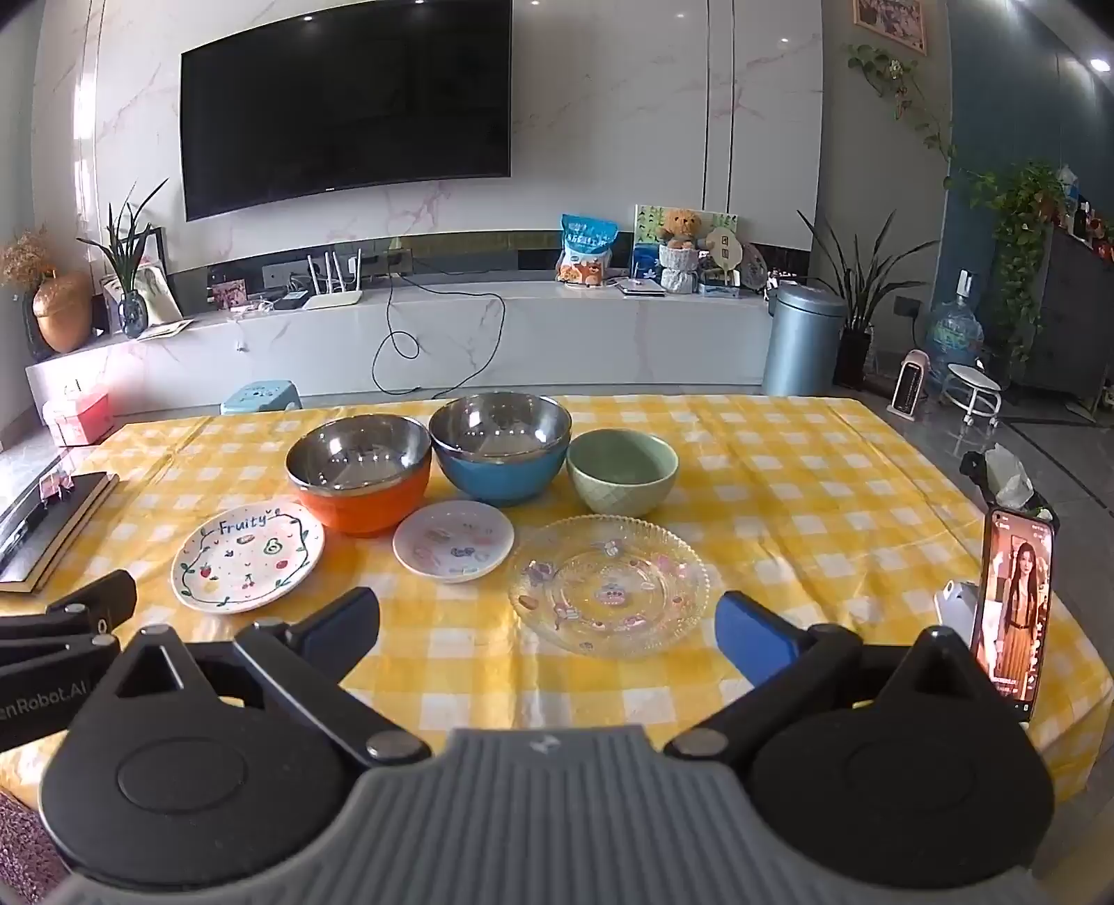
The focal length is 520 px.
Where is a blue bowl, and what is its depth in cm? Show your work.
Location: (489, 482)
Edge pixels: (447, 478), (559, 471)
Span in the image = √((559 − 447)² + (478 − 471)²) = 112 px
Physical span ≈ 9.1 cm
Distance from the camera = focal length × physical span ÷ span in the image = 520 × 9.1 ÷ 112 = 42.2 cm
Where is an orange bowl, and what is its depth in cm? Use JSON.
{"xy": [369, 514], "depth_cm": 37.2}
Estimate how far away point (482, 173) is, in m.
1.405
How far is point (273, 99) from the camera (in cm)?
117.6
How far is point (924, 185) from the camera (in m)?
1.512
